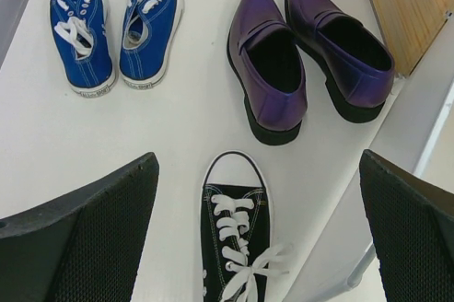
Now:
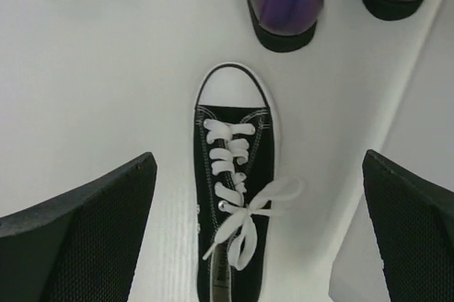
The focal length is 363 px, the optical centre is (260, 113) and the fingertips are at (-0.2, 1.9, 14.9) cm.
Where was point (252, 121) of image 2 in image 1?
[252, 198]
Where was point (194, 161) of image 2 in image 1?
[201, 233]
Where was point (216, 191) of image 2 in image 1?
[224, 254]
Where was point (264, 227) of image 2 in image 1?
[263, 287]
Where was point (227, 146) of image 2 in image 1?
[232, 216]
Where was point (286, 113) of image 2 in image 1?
[277, 194]
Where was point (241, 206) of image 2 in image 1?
[245, 265]
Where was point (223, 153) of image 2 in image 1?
[229, 221]
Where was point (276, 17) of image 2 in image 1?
[271, 116]
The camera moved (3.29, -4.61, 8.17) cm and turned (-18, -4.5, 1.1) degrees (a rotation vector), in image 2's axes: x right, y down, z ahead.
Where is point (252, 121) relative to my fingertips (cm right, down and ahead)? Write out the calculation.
Match in image 1: (252, 198)
Lens distortion: small
Corrected for the turn = (252, 198) rotated by (18, 4.5, -1.1) degrees = (281, 82)
Shift in y = 82 - 121 = -39 px
Pixels from centre = 82 - 113 = -31 px
Depth = (focal length * move down - pixels from centre * move ahead) / shift = (363 * (-4.61) - (-31) * 8.17) / (-39) = (-1673.43 - (-253.27)) / (-39) = -1420.16 / (-39) = 36.4 cm
Right of the camera = (x - centre x) * depth / focal length = (252 - 260) * 36.4 / 363 = -0.8 cm
Down from the camera = (y - centre y) * depth / focal length = (121 - 113) * 36.4 / 363 = 0.8 cm
Offset = (right, down, depth) - fingertips = (-0.8, 0.8, 36.4) - (-0.2, 1.9, 14.9) = (-0.6, -1.1, 21.5) cm
Would the fingertips close on that exact spot? no
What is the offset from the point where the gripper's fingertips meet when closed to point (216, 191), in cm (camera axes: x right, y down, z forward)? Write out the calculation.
Match in image 1: (224, 254)
Lens distortion: small
Corrected for the turn = (224, 254) rotated by (18, 4.5, -1.1) degrees = (256, 133)
Shift in y = 133 - 191 = -58 px
Pixels from centre = 133 - 113 = 20 px
Depth = (focal length * move down - pixels from centre * move ahead) / shift = (363 * (-4.61) - 20 * 8.17) / (-58) = (-1673.43 - 163.4) / (-58) = -1836.83 / (-58) = 31.7 cm
Right of the camera = (x - centre x) * depth / focal length = (216 - 260) * 31.7 / 363 = -3.8 cm
Down from the camera = (y - centre y) * depth / focal length = (191 - 113) * 31.7 / 363 = 6.8 cm
Offset = (right, down, depth) - fingertips = (-3.8, 6.8, 31.7) - (-0.2, 1.9, 14.9) = (-3.6, 4.9, 16.8) cm
Would the fingertips close on that exact spot? no
